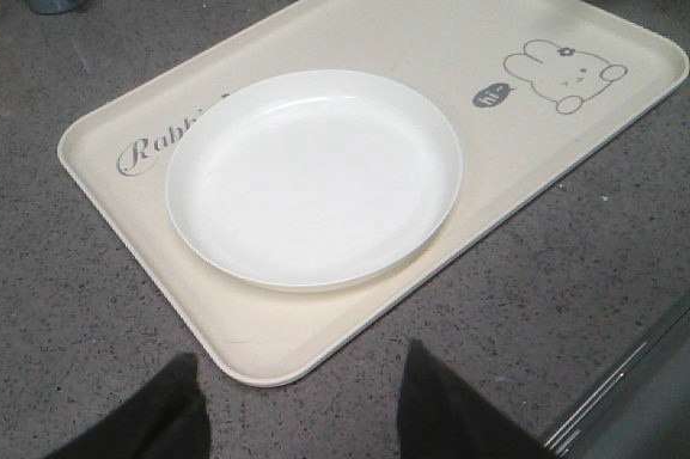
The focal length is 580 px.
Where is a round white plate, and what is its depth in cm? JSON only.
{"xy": [311, 179], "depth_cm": 37.7}
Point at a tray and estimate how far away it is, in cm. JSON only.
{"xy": [535, 80], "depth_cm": 40.9}
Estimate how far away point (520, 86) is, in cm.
40.8
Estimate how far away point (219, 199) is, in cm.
37.6
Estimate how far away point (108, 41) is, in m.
0.507
